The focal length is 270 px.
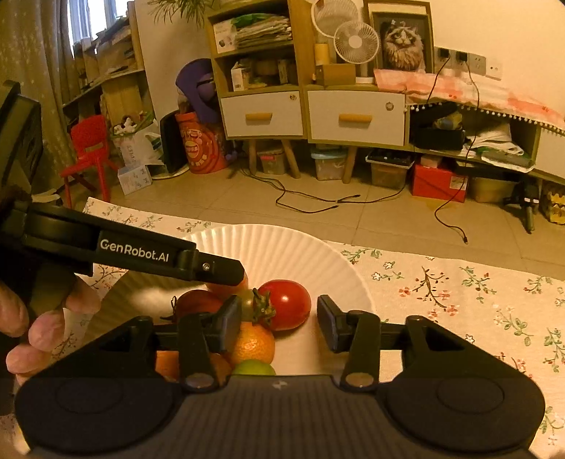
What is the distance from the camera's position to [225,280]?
14.7cm

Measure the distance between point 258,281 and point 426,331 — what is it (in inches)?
6.35

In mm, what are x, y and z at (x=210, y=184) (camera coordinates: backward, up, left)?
(-1279, 220, 348)

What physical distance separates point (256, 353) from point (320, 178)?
1.06 meters

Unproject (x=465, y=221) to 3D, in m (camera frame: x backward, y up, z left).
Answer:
(-0.807, 0.033, -0.654)

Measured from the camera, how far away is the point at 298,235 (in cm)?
22.6

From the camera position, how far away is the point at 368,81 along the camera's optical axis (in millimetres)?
900

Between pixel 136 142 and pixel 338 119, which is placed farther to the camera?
pixel 136 142

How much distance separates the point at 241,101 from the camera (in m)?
1.04

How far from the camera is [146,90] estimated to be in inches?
60.76

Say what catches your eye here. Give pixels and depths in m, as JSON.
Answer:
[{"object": "red tomato", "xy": [287, 304], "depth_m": 0.160}, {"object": "mandarin", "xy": [252, 344], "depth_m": 0.156}, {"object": "darker tomato", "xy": [197, 302], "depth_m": 0.176}, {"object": "flowered tablecloth", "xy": [463, 300], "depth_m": 0.185}]

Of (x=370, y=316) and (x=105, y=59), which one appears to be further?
(x=105, y=59)

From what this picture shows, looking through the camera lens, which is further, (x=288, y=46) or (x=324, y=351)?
(x=288, y=46)

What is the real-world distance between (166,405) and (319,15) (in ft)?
4.32

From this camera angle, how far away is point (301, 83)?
931mm

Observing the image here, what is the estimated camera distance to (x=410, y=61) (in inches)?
35.21

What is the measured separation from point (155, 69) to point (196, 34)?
41.5 cm

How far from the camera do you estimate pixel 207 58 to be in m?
1.24
